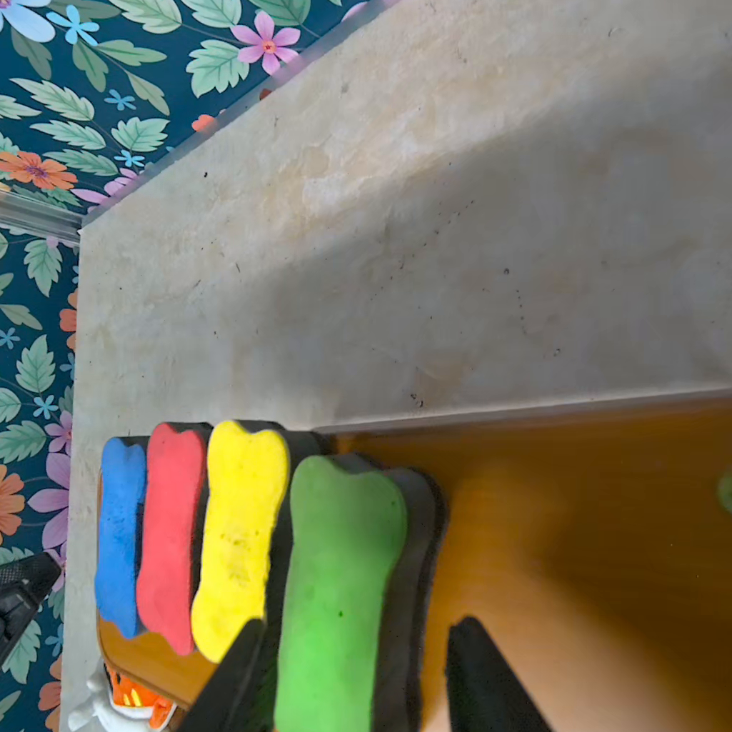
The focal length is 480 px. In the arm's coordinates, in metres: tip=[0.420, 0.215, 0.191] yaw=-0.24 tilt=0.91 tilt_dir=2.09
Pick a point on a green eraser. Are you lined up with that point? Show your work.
Green eraser: pixel (336, 545)
Going straight down, the gripper lands at: (397, 620)
Gap right in the image ≈ -0.015 m
Gap up in the image ≈ 0.014 m
Image right, in the arm's axes = (cos(yaw), sin(yaw)) = (cos(-0.24), sin(-0.24)) = (0.971, -0.238)
Image up, in the arm's axes = (-sin(yaw), cos(yaw)) = (0.238, 0.971)
Move = gap right × image right + gap up × image up = -0.015 × (0.971, -0.238) + 0.014 × (0.238, 0.971) = (-0.011, 0.017) m
Target = tip + move = (0.420, 0.215) + (-0.011, 0.017) = (0.409, 0.232) m
Distance to move = √((-0.011)² + 0.017²) = 0.02025 m
Lined up (within 0.02 m)? 0.02025 ≥ 0.02, so no
